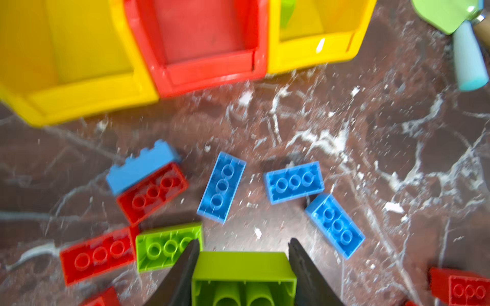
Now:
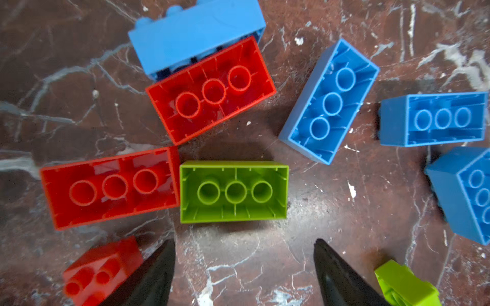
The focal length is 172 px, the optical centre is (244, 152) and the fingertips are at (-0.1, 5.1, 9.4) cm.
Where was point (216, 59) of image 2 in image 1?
[152, 176]
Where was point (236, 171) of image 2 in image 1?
[170, 234]
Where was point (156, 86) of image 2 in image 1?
[121, 196]
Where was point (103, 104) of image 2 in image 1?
[96, 204]
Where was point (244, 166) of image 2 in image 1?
[172, 231]
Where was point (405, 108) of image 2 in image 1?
[267, 180]
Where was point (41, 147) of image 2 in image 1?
[59, 236]
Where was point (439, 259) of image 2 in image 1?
[336, 274]
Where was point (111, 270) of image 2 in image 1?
out of view
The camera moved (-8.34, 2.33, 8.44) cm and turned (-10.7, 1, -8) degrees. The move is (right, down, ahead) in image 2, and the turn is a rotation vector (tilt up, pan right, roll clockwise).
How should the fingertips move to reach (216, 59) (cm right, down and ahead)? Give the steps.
In image 1: (152, 176)
Lens distortion: small, but non-square pixels can throw off triangulation
Depth by eye ≈ 9.3 cm
Right of the camera ≈ -1.5 cm
Down from the camera ≈ -4.7 cm
From the fingertips = (right, down, depth) - fingertips = (-1.5, -4.7, 9.3) - (-0.1, 5.1, 9.4) = (-1.4, -9.8, -0.1) cm
Between the fingers? no
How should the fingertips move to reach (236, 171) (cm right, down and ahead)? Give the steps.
In image 1: (170, 234)
Lens distortion: small
Corrected for the turn = (170, 234) rotated by (10.7, -1, 8) degrees = (163, 188)
Shift in x = 163 - 236 = -73 px
Pixels from centre = 163 - 244 = -81 px
Depth = (focal length * move right - pixels from centre * move ahead) / shift = (172 * (-8.34) - (-81) * 8.44) / (-73) = (-1434.48 - (-683.64)) / (-73) = -750.84 / (-73) = 10.3 cm
Right of the camera = (x - centre x) * depth / focal length = (236 - 244) * 10.3 / 172 = -0.5 cm
Down from the camera = (y - centre y) * depth / focal length = (171 - 152) * 10.3 / 172 = 1.1 cm
From the fingertips = (right, down, depth) - fingertips = (-0.5, 1.1, 10.3) - (-0.1, 5.1, 9.4) = (-0.4, -4.0, 0.9) cm
Between the fingers? no
